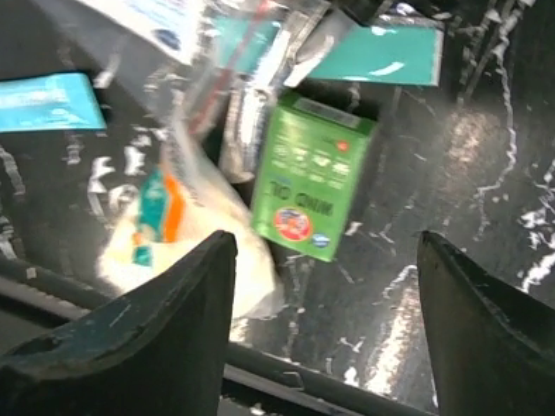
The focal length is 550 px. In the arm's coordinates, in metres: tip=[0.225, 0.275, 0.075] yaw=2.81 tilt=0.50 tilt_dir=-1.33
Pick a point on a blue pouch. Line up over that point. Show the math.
Blue pouch: at (55, 100)
Spot straight below the gripper: (381, 154)
Error right in the picture: about -0.139 m
Error up in the picture: about 0.011 m
Picture right, in the arm's axes = (cos(yaw), sin(yaw)) = (cos(2.81), sin(2.81)) = (-0.946, 0.326)
Picture up, in the arm's axes = (-sin(yaw), cos(yaw)) = (-0.326, -0.946)
Move = error right * picture right + error up * picture up = -0.139 * (-0.946, 0.326) + 0.011 * (-0.326, -0.946) = (0.128, -0.056) m
Target = tip + move = (0.225, 0.275) + (0.128, -0.056) = (0.353, 0.219) m
Length of the move = sqrt(0.128^2 + (-0.056)^2) = 0.140 m
Lined up to begin with (within 0.02 m)? 0.140 >= 0.02, so no
